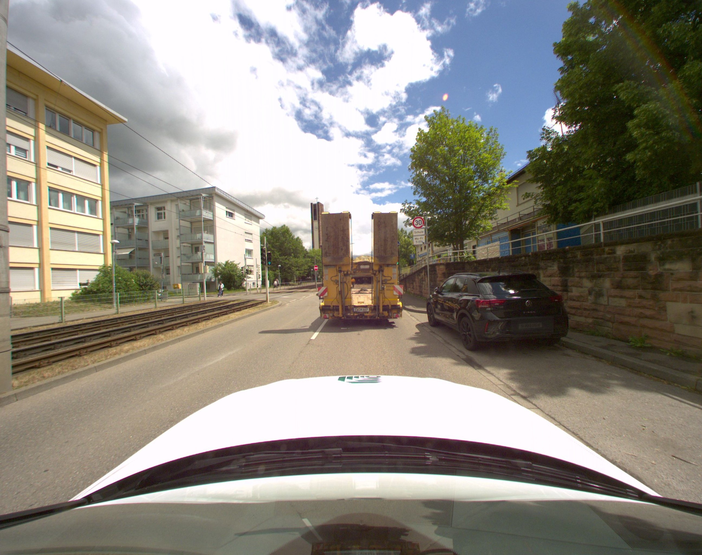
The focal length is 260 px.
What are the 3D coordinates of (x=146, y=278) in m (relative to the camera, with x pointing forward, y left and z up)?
(19.30, 15.37, -0.16)

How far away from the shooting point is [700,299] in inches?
145

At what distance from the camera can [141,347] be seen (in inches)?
244

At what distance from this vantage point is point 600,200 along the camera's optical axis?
7.70m

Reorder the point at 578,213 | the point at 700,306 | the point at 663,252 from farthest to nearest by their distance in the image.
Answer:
the point at 578,213 → the point at 663,252 → the point at 700,306

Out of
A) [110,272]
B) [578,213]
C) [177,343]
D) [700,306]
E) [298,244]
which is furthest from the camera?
[298,244]

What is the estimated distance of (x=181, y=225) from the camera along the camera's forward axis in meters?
37.2

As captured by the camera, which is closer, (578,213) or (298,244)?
(578,213)

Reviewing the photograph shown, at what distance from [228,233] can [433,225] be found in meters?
31.1

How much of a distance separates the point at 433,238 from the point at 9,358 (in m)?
16.0

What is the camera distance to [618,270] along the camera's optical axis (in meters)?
4.82

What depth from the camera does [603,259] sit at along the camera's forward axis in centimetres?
508

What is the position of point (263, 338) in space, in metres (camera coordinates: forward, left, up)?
(6.72, 2.36, -1.57)

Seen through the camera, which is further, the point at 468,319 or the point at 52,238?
the point at 52,238

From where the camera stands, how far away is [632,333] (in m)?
4.65

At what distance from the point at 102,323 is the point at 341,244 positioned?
11.5 m

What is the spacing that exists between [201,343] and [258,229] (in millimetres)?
42272

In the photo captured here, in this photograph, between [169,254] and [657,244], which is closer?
[657,244]

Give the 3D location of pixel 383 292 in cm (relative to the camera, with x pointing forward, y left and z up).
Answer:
(782, -83, -49)

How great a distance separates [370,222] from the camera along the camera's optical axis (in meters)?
7.98

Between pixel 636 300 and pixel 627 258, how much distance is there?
0.73 meters

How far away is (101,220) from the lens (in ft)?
66.2

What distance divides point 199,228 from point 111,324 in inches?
1182
